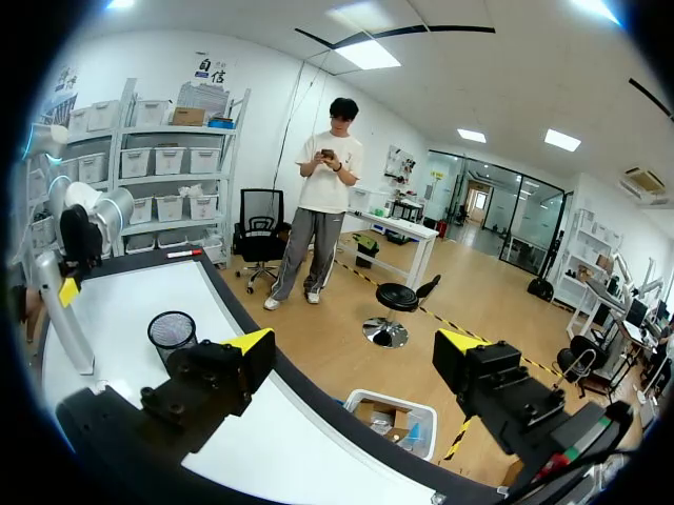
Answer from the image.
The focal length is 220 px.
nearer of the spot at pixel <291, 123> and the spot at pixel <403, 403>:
the spot at pixel <403, 403>
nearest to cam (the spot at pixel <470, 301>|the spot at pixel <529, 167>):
the spot at pixel <470, 301>
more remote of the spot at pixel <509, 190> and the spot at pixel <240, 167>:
the spot at pixel <509, 190>
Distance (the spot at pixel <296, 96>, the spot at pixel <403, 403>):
10.2 feet
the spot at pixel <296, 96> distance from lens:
7.3 feet
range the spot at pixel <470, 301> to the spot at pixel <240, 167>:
10.3 feet
